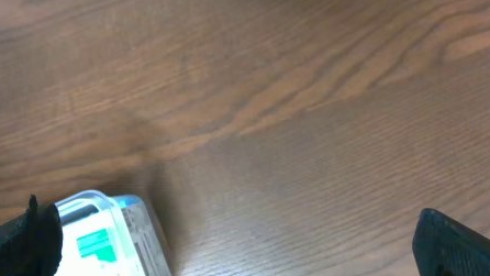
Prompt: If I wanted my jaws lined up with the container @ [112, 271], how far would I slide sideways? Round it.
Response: Measured sideways from the fingers, the position of the container @ [112, 271] is 12 cm to the left.

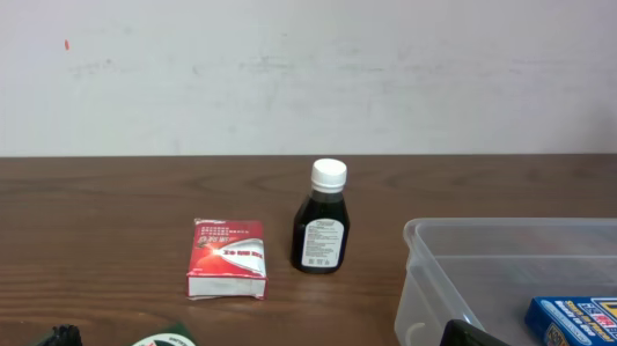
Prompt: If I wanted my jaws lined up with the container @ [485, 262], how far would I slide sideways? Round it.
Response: Measured sideways from the fingers, the position of the container @ [485, 262] is 18 cm to the right.

